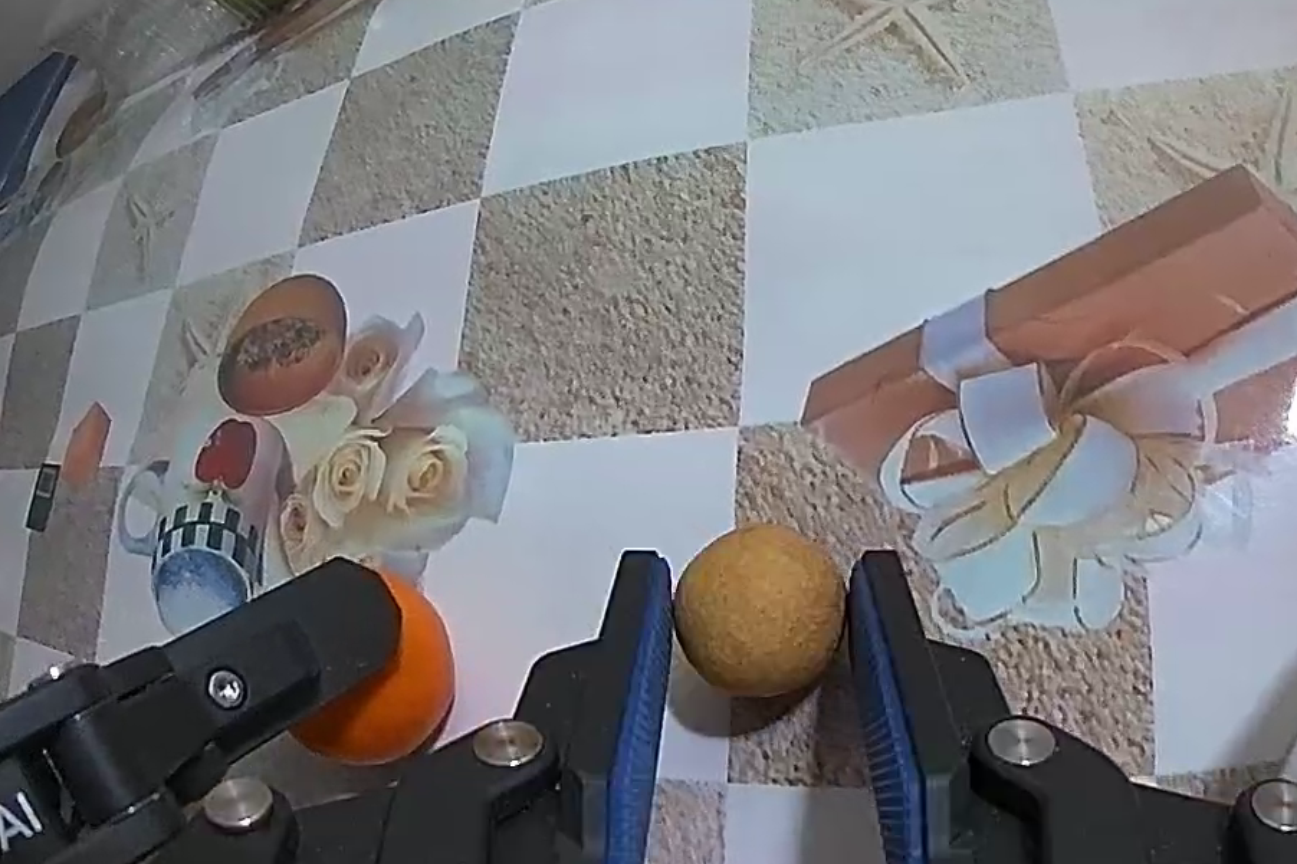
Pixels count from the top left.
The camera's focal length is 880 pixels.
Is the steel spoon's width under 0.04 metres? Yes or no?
steel spoon not found

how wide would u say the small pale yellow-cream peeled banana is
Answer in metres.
small pale yellow-cream peeled banana not visible

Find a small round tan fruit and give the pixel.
(758,611)

